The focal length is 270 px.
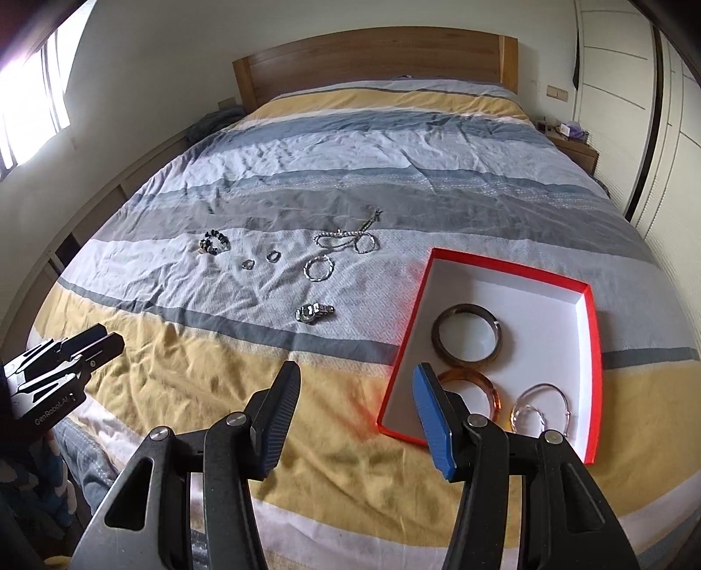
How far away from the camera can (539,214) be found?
0.381 m

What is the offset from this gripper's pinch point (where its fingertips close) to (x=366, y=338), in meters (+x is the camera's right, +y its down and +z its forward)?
(0.009, 0.005, 0.149)

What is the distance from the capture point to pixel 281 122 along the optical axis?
3.452 feet

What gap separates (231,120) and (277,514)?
211.3 centimetres

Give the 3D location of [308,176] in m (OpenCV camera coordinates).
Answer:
(-0.110, -0.277, 0.566)

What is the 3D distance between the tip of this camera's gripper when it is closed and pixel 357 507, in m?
0.140

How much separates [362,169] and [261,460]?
0.596 metres

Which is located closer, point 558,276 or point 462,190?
point 558,276

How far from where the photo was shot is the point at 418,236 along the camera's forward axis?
1.207ft

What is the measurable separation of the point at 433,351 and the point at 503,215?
276 mm

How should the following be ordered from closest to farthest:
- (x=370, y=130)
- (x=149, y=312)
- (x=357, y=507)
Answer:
(x=357, y=507) < (x=149, y=312) < (x=370, y=130)

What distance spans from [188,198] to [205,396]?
0.628 meters

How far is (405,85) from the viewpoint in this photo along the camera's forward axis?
1.069 m

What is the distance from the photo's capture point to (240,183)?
0.607m

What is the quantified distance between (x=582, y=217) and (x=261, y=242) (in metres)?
0.597

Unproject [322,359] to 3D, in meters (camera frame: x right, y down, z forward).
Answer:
(-0.035, 0.062, 0.272)

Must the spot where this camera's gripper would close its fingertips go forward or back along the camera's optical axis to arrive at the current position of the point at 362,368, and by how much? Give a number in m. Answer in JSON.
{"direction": "forward", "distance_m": 0.129}

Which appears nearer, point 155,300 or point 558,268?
point 558,268

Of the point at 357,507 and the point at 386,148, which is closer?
the point at 357,507

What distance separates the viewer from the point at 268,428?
2.79 inches

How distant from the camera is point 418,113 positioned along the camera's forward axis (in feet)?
2.975

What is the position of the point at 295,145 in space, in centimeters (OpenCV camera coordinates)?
(-19.9, -49.5, 75.7)

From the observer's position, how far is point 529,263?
309 millimetres

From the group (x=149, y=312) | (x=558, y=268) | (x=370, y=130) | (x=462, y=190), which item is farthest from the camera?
(x=370, y=130)

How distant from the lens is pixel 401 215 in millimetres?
409

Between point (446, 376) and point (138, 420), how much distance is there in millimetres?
364

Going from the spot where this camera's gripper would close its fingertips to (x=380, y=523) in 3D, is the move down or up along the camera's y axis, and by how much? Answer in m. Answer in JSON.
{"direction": "down", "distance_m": 0.142}
